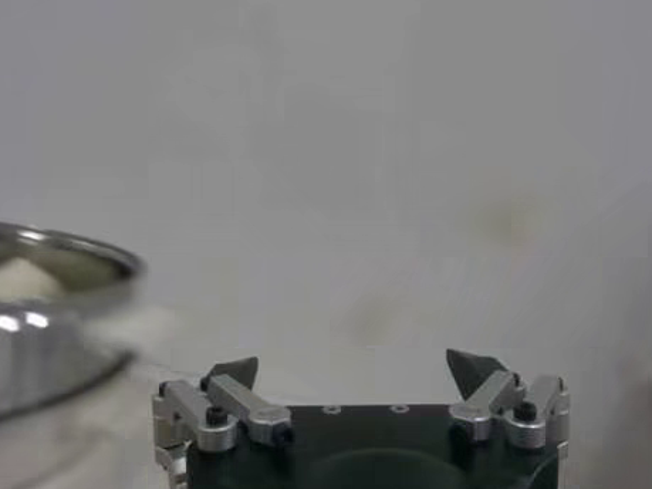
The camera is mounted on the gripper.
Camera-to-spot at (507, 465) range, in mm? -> That's 135 mm.
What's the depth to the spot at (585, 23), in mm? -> Approximately 640 mm.
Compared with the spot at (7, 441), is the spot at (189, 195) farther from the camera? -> yep
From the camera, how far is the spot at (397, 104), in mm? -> About 668 mm.
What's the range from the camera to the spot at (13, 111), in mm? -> I'd estimate 704 mm.
